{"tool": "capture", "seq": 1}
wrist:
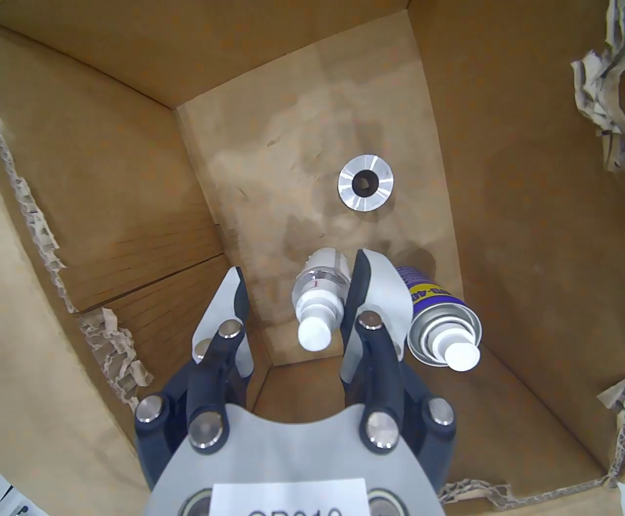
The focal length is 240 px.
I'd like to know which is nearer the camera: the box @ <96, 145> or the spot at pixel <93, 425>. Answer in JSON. {"answer": "spot at pixel <93, 425>"}
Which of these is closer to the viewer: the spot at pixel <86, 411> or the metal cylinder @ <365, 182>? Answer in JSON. {"answer": "spot at pixel <86, 411>"}
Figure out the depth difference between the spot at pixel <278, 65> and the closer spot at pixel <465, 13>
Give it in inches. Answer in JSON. {"answer_in": 3.3}
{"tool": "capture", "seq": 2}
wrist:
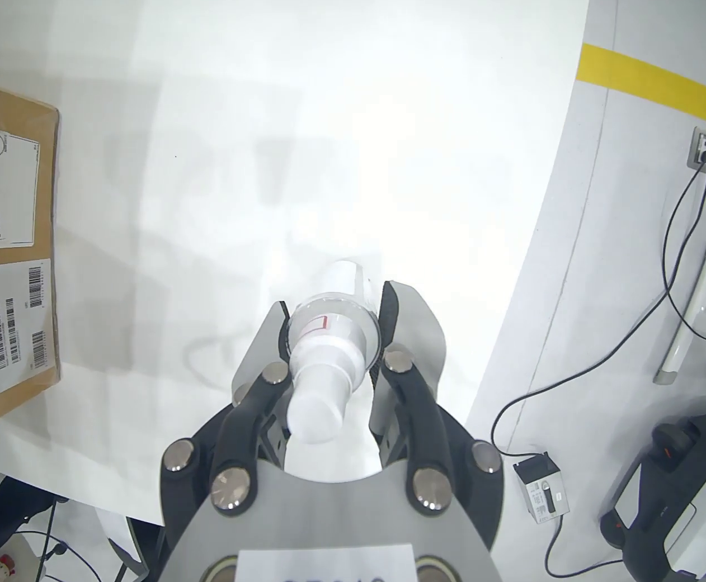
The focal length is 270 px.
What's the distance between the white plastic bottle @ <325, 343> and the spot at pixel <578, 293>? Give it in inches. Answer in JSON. {"answer_in": 38.1}
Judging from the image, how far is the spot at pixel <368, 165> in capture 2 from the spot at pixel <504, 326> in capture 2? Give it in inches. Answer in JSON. {"answer_in": 31.2}
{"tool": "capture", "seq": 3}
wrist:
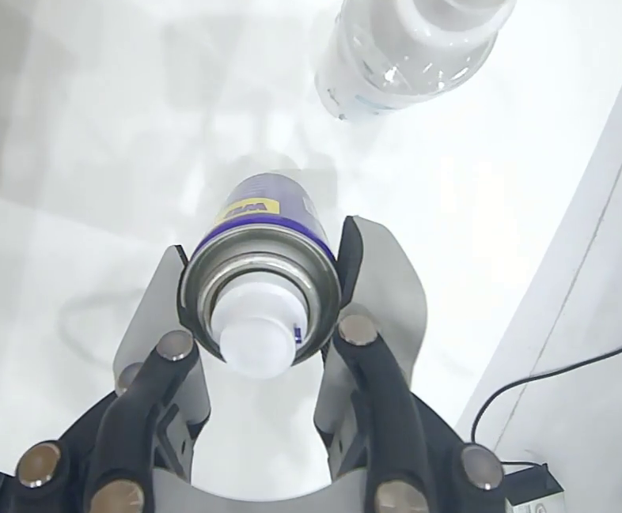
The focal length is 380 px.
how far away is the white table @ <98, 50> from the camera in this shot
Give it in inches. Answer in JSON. {"answer_in": 6.7}
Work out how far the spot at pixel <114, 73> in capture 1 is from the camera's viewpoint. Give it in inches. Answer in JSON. {"answer_in": 5.7}
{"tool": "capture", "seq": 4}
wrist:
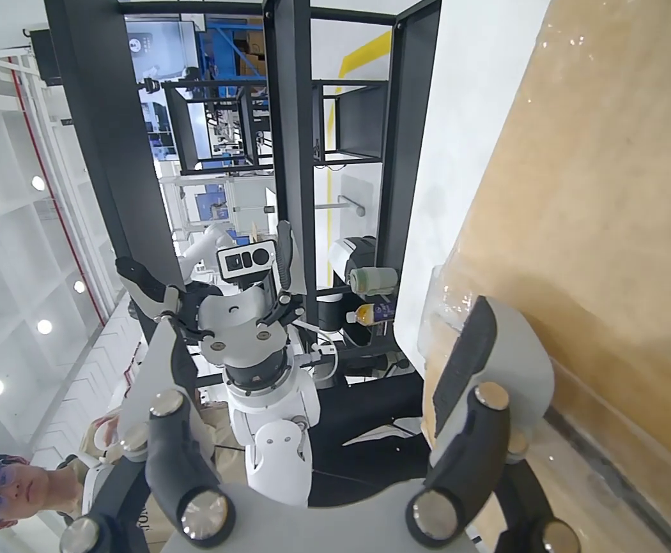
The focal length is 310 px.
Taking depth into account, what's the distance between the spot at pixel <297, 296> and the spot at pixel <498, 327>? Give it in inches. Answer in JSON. {"answer_in": 7.3}
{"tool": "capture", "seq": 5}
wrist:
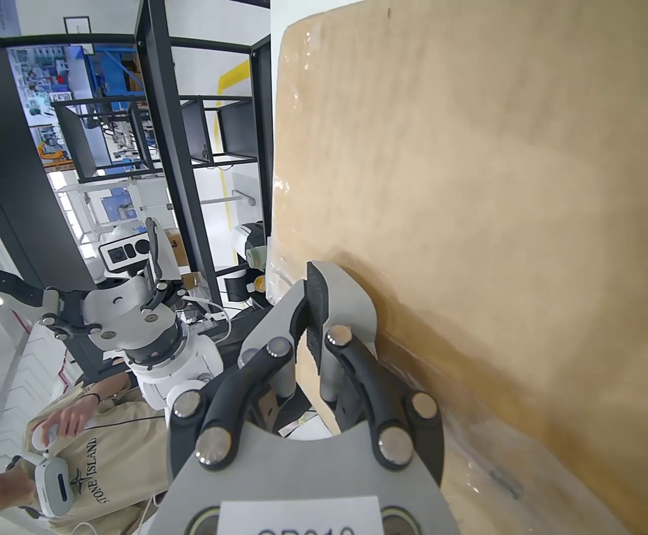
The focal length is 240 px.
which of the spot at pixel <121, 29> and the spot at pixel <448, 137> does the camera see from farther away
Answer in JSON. {"answer": "spot at pixel <121, 29>"}
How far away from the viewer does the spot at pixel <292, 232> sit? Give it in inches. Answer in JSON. {"answer_in": 5.6}
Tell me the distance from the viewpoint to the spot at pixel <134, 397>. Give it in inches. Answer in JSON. {"answer_in": 28.4}
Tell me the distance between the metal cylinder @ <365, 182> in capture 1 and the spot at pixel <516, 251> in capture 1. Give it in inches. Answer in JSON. {"answer_in": 4.1}
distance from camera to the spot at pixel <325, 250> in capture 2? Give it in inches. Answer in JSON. {"answer_in": 7.6}
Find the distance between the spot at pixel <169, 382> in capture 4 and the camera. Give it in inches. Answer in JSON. {"answer_in": 3.4}
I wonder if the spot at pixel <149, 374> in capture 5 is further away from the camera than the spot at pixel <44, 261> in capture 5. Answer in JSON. {"answer": false}
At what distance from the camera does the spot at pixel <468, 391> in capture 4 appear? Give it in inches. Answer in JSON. {"answer_in": 3.1}
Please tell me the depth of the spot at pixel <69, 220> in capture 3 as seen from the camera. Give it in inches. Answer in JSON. {"answer_in": 7.8}
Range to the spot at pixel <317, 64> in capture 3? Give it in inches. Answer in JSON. {"answer_in": 6.9}
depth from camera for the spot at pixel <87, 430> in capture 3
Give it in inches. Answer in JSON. {"answer_in": 3.1}
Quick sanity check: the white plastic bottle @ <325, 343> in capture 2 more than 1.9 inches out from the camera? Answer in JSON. {"answer": true}
